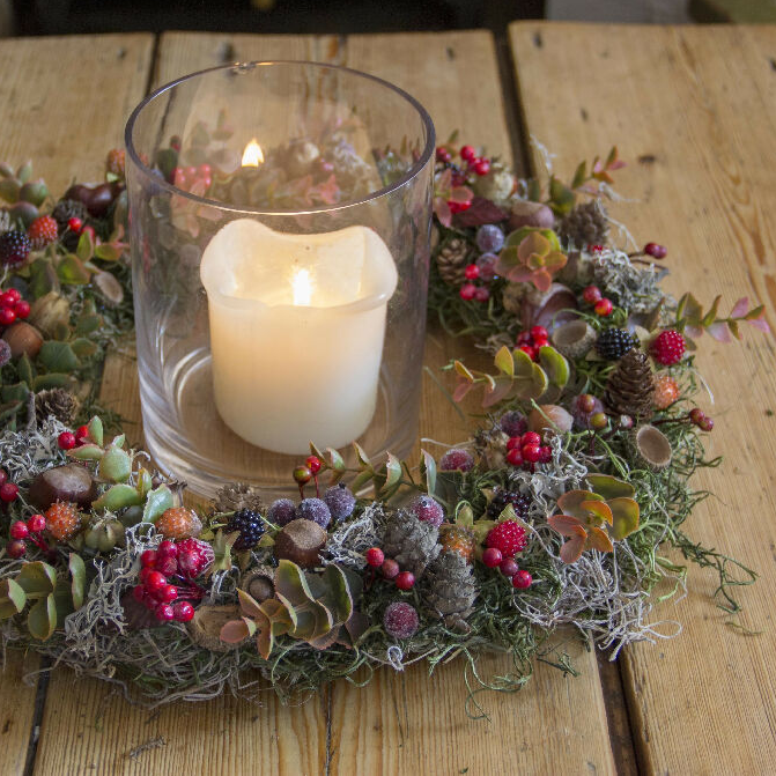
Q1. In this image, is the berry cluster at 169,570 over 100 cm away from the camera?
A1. No.

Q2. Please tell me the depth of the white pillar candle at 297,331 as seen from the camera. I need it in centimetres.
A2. Approximately 71.6 cm.

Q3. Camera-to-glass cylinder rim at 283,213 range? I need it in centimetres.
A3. Approximately 65.1 cm.

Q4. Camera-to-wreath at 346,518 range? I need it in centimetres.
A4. Approximately 68.4 cm.

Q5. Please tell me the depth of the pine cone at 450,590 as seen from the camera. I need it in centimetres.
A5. Approximately 65.3 cm.

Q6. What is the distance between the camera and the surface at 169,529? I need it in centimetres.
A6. Approximately 66.7 cm.

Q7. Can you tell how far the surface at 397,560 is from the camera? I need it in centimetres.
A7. Approximately 66.2 cm.

